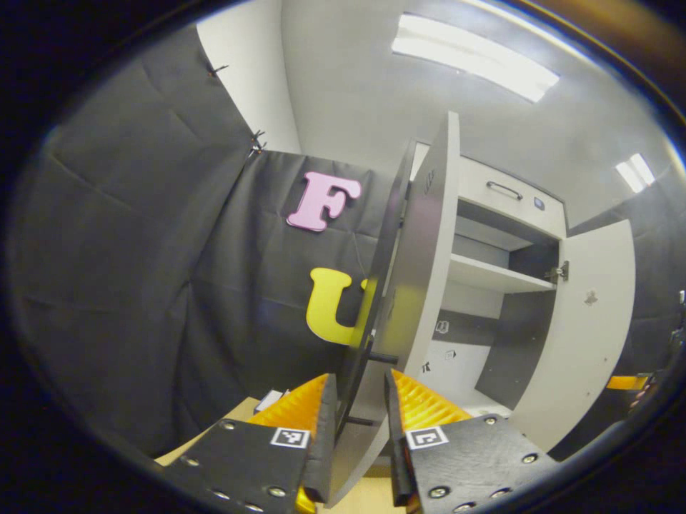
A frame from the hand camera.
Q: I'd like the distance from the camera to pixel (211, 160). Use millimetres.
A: approximately 576 mm
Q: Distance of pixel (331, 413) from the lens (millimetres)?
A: approximately 80 mm
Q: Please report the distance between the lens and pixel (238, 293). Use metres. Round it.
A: approximately 0.60 m
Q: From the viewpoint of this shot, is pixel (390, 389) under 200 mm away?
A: yes
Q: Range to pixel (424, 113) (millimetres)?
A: approximately 1196 mm
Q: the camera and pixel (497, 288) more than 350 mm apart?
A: yes
